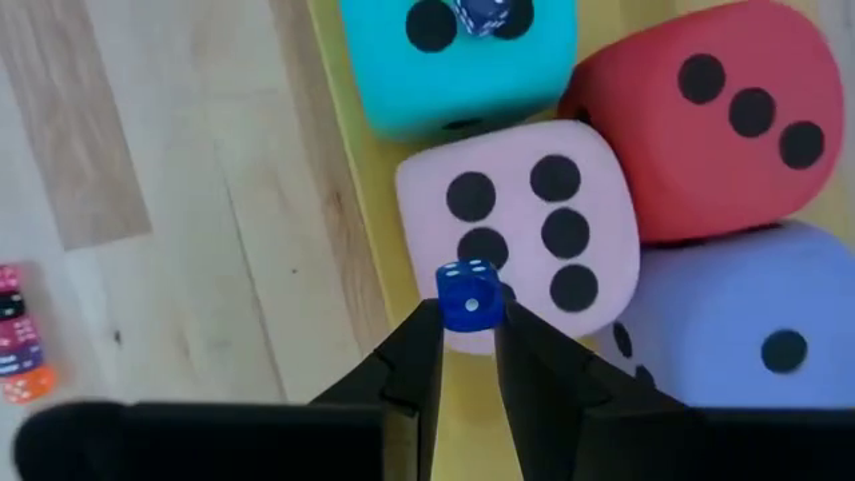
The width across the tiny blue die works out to 1.4 centimeters.
